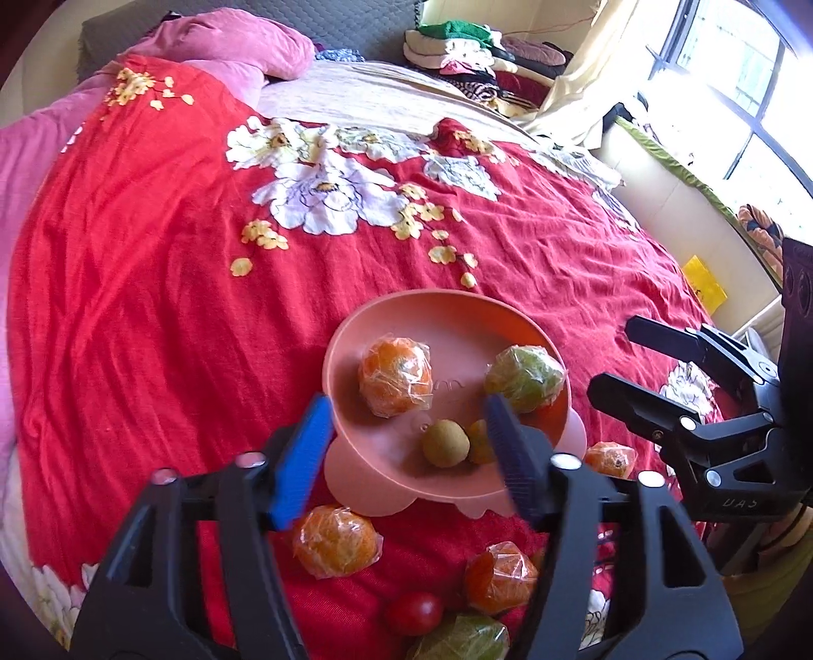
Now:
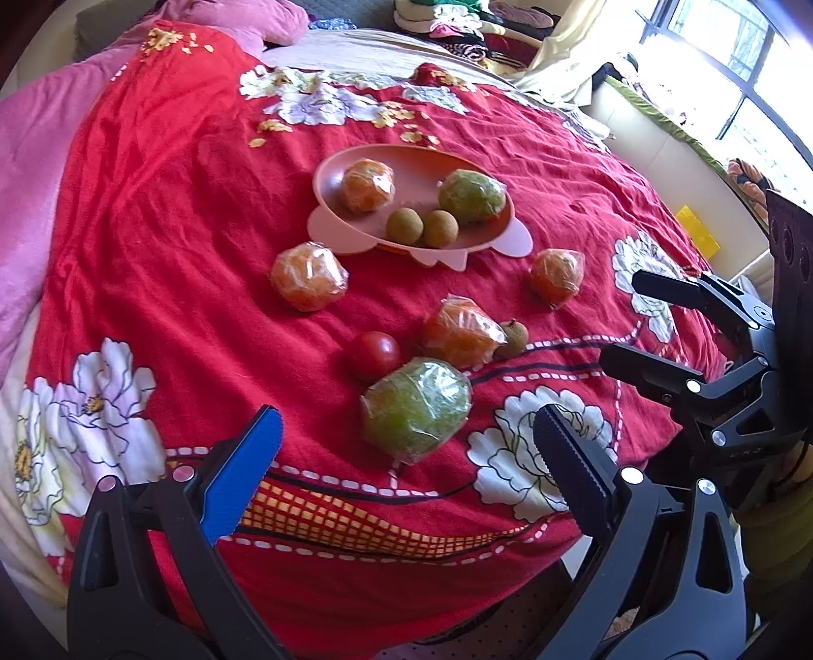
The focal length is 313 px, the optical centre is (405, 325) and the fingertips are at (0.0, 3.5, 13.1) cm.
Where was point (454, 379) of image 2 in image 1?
[495, 641]
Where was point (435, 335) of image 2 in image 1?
[480, 600]
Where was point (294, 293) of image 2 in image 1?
[325, 579]
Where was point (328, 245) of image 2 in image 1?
[357, 509]
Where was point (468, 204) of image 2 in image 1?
[524, 404]
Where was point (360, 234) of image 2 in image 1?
[395, 487]
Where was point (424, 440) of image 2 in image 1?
out of view
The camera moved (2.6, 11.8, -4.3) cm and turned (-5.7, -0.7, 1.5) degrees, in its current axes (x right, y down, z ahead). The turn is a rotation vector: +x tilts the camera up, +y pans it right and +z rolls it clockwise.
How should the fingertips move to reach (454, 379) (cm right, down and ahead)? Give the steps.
Same point in image 1: (495, 641)
Lens distortion: too large to triangulate
Depth ≈ 14.7 cm
Right of the camera = (x - centre x) × depth / focal length = (454 - 405) × 14.7 / 313 = 2.3 cm
Down from the camera = (y - centre y) × depth / focal length = (379 - 325) × 14.7 / 313 = 2.5 cm
From the fingertips = (right, down, depth) - fingertips = (2.3, 2.5, 14.7) - (0.0, 3.5, 13.1) = (2.3, -1.0, 1.6) cm
Between the fingers? no
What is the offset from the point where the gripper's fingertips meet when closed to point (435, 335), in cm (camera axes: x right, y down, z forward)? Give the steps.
Same point in image 1: (480, 600)
Lens distortion: too large to triangulate
Depth ≈ 16.1 cm
Right of the camera = (x - centre x) × depth / focal length = (435 - 405) × 16.1 / 313 = 1.5 cm
Down from the camera = (y - centre y) × depth / focal length = (335 - 325) × 16.1 / 313 = 0.5 cm
From the fingertips = (right, down, depth) - fingertips = (1.5, 0.5, 16.1) - (0.0, 3.5, 13.1) = (1.5, -3.0, 3.0) cm
Between the fingers? no
